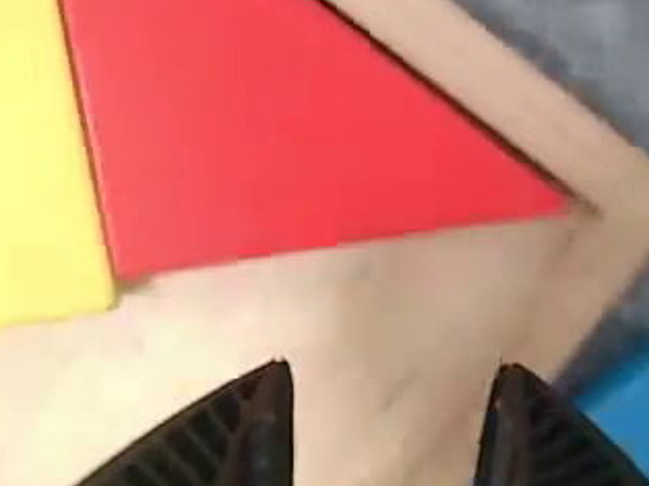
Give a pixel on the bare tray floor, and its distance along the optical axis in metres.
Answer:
(294, 307), 0.148 metres

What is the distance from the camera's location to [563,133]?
141 mm

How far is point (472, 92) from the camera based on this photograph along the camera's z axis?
138 millimetres

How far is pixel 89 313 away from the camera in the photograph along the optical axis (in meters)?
0.142

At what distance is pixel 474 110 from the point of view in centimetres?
13.9

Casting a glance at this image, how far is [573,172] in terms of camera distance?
14.2 cm

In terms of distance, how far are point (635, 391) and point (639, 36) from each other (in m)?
0.058

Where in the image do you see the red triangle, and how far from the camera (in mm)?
[257,100], 136 mm

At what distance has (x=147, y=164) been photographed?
0.448 ft

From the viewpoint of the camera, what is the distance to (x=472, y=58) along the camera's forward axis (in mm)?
137

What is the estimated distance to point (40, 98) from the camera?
135 mm

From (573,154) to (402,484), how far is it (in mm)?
59

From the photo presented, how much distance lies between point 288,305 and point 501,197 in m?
0.037

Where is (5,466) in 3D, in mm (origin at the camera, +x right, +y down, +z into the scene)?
(-51, 36, 151)

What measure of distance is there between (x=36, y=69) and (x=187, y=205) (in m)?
0.028

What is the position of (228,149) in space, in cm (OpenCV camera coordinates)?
(-1.4, -1.4, 13.7)
